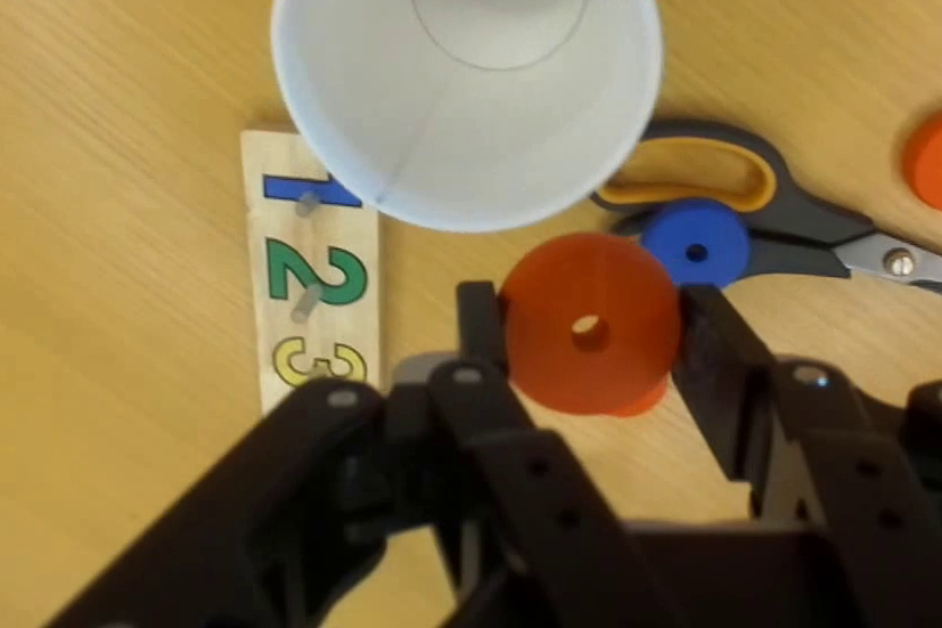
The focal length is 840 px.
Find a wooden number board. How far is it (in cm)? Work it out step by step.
Position in the image: (311, 250)
Opposite edges: (251, 271), (378, 262)
Span in the image = √((378 − 251)² + (271 − 262)²) = 127 px
Physical span ≈ 5.3 cm
Depth = focal length × physical span / span in the image = 840 × 5.3 / 127 = 35.1 cm
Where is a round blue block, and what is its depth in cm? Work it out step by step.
Position in the image: (695, 233)
Opposite edges: (667, 205), (734, 280)
Span in the image = √((734 − 667)² + (280 − 205)²) = 101 px
Physical span ≈ 3.6 cm
Depth = focal length × physical span / span in the image = 840 × 3.6 / 101 = 29.9 cm
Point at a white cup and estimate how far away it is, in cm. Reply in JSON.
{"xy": [467, 33], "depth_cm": 27.7}
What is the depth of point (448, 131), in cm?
24.8
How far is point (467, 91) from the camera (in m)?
0.272
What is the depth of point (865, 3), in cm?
27.2
